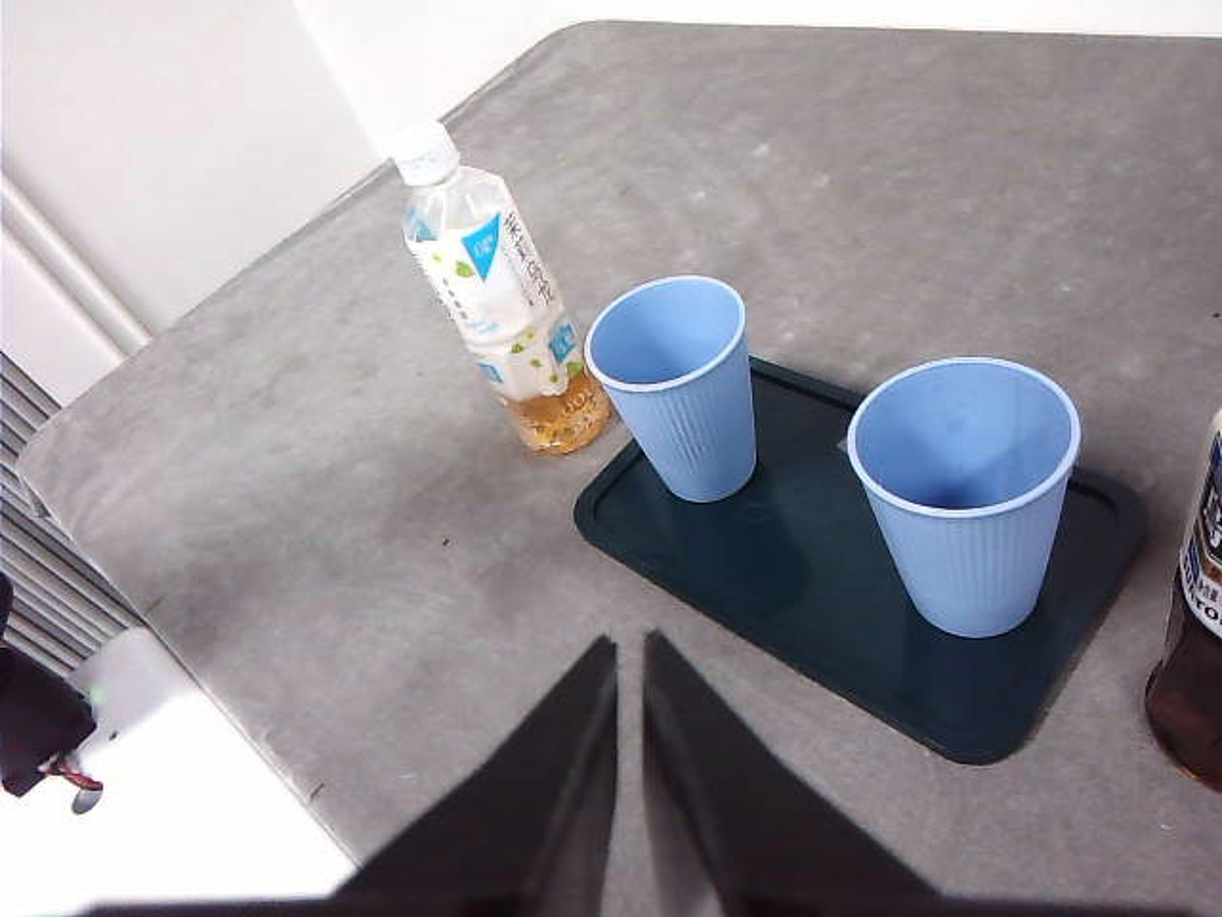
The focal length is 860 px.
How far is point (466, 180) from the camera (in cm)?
42.0
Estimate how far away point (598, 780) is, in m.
0.095
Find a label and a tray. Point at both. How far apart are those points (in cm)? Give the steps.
Label: pixel (485, 272), depth ≈ 43.2 cm
Tray: pixel (783, 562), depth ≈ 43.9 cm
Difference in the image plane ≈ 21.1 cm
Depth difference = 43.9 − 43.2 = 0.7 cm
Distance = √(difference in the image plane² + depth difference²) = √(21.1² + 0.7²) = 21.1 cm
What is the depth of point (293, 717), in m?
0.473
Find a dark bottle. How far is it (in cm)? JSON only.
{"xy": [1186, 682], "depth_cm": 29.6}
